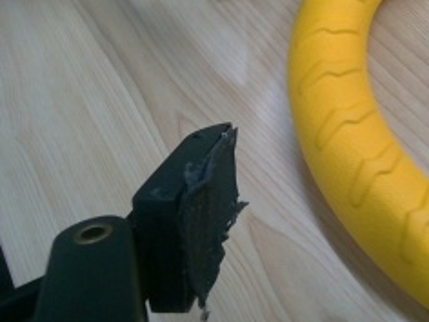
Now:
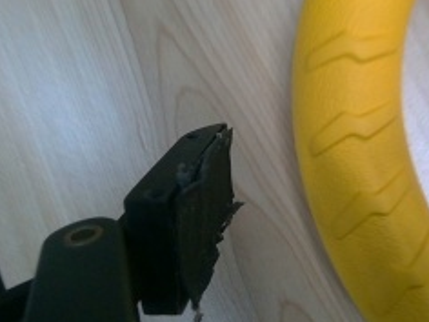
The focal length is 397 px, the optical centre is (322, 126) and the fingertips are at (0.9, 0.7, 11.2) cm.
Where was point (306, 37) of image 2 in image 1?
[295, 72]
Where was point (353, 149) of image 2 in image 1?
[348, 131]
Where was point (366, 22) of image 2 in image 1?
[335, 52]
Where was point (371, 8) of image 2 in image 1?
[336, 43]
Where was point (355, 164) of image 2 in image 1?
[353, 142]
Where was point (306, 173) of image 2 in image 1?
[317, 168]
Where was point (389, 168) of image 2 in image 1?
[380, 140]
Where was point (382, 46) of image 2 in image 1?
[350, 65]
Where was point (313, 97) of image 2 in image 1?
[310, 108]
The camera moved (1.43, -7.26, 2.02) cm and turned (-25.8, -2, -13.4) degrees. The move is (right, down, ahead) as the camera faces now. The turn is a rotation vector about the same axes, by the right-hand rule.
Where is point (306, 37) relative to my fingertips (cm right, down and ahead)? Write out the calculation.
Same point in image 1: (295, 72)
Lens distortion: small
With the camera's turn undone = (295, 72) rotated by (25.8, 2, 13.4) degrees = (345, -140)
Shift in y = -140 - 37 = -177 px
Pixels from centre = -140 - 126 = -266 px
Depth = (focal length · move down - pixels from centre · move ahead) / shift = (397 · (-7.26) - (-266) · 2.02) / (-177) = (-2882.22 - (-537.32)) / (-177) = -2344.9 / (-177) = 13.2 cm
Right of the camera = (x - centre x) · depth / focal length = (306 - 322) · 13.2 / 397 = -0.5 cm
Down from the camera = (y - centre y) · depth / focal length = (37 - 126) · 13.2 / 397 = -3.0 cm
Offset = (right, down, depth) - fingertips = (-0.5, -3.0, 13.2) - (0.9, 0.7, 11.2) = (-1.4, -3.7, 2.0) cm
Would closing now pinch that exact spot? no
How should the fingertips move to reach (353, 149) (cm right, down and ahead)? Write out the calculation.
Same point in image 1: (348, 131)
Lens distortion: small
With the camera's turn undone = (348, 131) rotated by (25.8, 2, 13.4) degrees = (386, -50)
Shift in y = -50 - 149 = -199 px
Pixels from centre = -50 - 126 = -176 px
Depth = (focal length · move down - pixels from centre · move ahead) / shift = (397 · (-7.26) - (-176) · 2.02) / (-199) = (-2882.22 - (-355.52)) / (-199) = -2526.7 / (-199) = 12.7 cm
Right of the camera = (x - centre x) · depth / focal length = (353 - 322) · 12.7 / 397 = 1.0 cm
Down from the camera = (y - centre y) · depth / focal length = (149 - 126) · 12.7 / 397 = 0.7 cm
Offset = (right, down, depth) - fingertips = (1.0, 0.7, 12.7) - (0.9, 0.7, 11.2) = (0.1, 0.0, 1.5) cm
Would closing now pinch that exact spot? maybe
